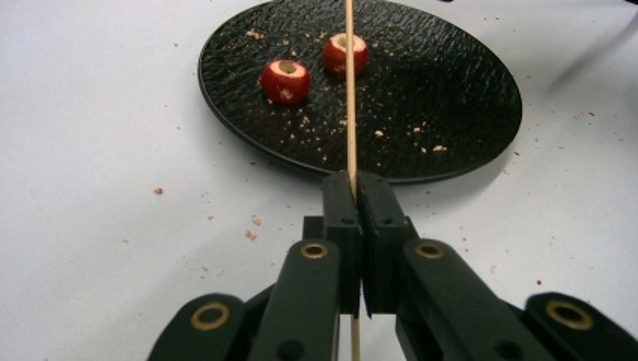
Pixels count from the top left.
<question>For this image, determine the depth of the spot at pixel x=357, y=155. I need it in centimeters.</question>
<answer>Approx. 17.3 centimeters.</answer>
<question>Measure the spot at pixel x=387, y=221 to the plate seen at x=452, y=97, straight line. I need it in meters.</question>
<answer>Approx. 0.173 meters.</answer>
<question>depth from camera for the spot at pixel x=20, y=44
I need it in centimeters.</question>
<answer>Approx. 23.5 centimeters.</answer>
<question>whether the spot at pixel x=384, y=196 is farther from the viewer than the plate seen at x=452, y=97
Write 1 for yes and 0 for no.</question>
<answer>0</answer>
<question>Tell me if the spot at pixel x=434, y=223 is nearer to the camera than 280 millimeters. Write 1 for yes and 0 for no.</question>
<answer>1</answer>
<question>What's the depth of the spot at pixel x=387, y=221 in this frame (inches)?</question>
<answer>Approx. 3.1 inches.</answer>
